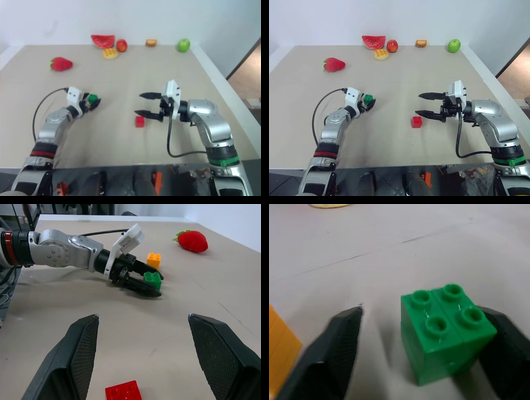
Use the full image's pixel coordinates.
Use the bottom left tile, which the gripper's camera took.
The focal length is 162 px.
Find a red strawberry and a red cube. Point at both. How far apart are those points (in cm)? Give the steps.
Red strawberry: at (192, 241), depth ≈ 48.9 cm
Red cube: at (123, 392), depth ≈ 14.5 cm
Gap in the image plane ≈ 33.2 cm
Depth gap = 48.9 - 14.5 = 34.4 cm
Distance = √(gap in the image plane² + depth gap²) = √(33.2² + 34.4²) = 47.8 cm
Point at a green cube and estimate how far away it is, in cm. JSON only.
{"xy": [152, 280], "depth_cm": 30.4}
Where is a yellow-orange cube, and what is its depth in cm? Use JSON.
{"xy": [153, 260], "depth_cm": 36.7}
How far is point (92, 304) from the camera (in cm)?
28.2
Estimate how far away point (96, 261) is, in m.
0.308
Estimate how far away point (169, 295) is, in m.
0.325
